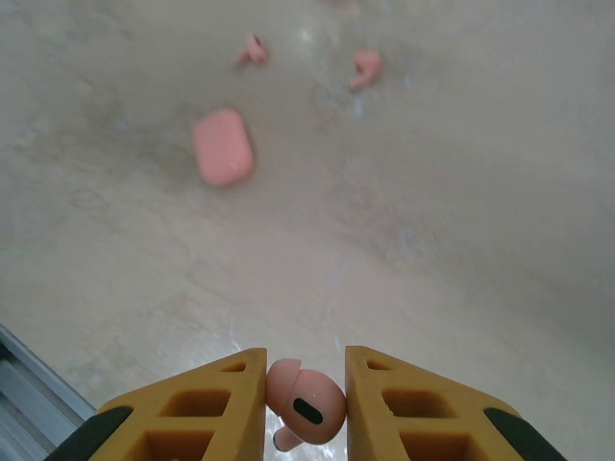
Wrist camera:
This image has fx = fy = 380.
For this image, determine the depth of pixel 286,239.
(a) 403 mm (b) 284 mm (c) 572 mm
b
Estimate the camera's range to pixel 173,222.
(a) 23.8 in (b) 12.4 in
b
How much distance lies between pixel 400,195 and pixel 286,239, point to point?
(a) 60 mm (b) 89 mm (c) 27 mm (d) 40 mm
b
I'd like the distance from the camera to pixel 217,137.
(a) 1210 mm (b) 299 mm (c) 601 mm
b
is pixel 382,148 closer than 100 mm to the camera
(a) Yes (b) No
b
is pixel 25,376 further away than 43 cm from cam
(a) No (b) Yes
a
